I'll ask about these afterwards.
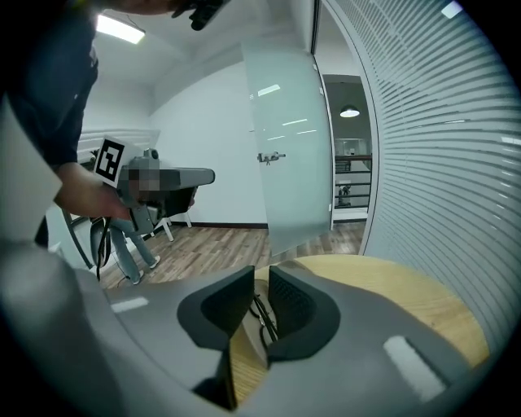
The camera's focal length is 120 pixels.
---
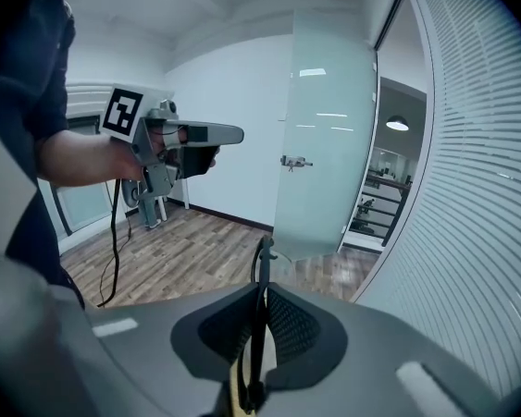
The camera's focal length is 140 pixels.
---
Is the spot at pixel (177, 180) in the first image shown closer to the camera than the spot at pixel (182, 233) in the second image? Yes
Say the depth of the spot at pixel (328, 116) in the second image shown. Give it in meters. 0.92 m
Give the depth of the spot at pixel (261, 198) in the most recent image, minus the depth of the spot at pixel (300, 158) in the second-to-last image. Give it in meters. 0.73 m
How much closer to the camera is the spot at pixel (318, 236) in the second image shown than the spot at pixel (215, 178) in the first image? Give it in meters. 0.42 m
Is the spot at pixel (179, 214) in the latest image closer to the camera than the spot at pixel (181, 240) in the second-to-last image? No
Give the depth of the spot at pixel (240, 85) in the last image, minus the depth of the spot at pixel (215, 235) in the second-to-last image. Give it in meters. -0.50 m
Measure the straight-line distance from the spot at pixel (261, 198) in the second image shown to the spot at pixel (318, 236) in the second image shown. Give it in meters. 0.87 m
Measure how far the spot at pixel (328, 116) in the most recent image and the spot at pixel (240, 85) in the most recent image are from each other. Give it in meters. 1.19 m
